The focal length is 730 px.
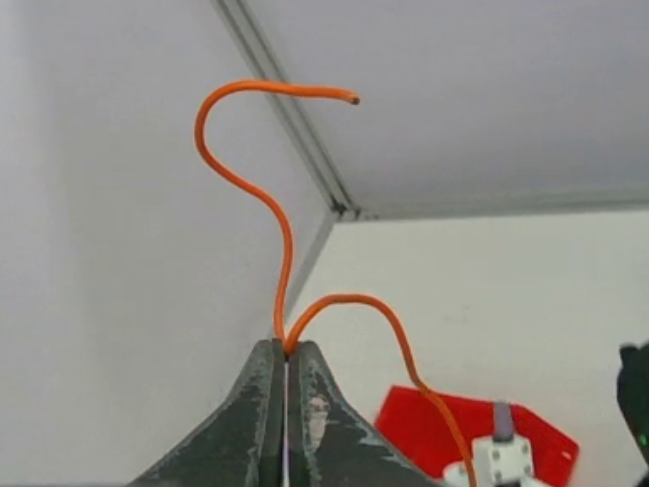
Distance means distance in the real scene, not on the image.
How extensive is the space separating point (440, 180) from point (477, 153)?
0.078 metres

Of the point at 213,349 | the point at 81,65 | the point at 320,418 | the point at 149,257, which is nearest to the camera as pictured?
the point at 320,418

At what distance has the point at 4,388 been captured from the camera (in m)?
0.675

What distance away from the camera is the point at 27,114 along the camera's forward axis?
71.1cm

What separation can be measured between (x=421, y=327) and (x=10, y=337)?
18.28 inches

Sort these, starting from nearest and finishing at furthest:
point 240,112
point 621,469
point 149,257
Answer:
point 621,469 < point 149,257 < point 240,112

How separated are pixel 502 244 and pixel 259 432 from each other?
2.842 feet

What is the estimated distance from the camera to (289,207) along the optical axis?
3.507 ft

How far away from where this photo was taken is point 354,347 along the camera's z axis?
0.911 metres

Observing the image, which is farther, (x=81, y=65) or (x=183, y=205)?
(x=183, y=205)

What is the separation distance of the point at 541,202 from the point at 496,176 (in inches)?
2.88

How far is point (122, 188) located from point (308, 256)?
0.350 metres

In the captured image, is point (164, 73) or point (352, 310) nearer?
point (164, 73)

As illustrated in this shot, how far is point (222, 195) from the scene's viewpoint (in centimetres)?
94.6

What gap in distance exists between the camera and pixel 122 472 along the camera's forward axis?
788 mm

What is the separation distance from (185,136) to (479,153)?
0.395 meters

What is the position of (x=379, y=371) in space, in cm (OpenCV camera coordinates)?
(6.4, 15.2, 86.6)

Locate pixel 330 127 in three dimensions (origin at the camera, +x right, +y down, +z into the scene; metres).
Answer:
(0.007, -0.167, 1.066)

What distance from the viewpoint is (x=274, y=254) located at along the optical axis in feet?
3.389

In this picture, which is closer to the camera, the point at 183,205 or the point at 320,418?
the point at 320,418

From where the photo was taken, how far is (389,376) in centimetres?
85.3

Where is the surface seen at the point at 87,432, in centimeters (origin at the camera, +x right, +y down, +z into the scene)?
(-25.0, 19.8, 75.1)

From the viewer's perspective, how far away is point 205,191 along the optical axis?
0.922 meters
